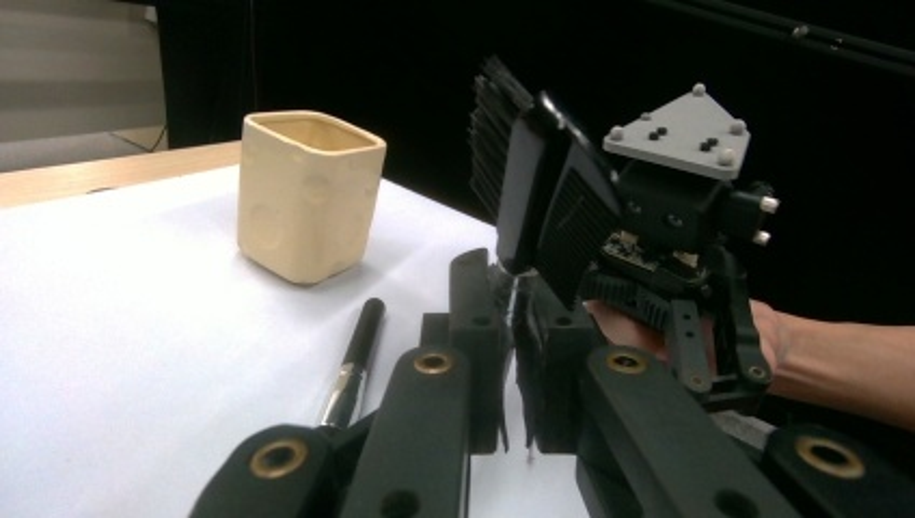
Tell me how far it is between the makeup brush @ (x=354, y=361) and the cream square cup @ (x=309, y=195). roughly 115 mm
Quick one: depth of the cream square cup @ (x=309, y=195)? roughly 311 mm
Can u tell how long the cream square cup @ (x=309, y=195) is roughly 140 mm
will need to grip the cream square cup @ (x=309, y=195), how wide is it roughly 98 mm
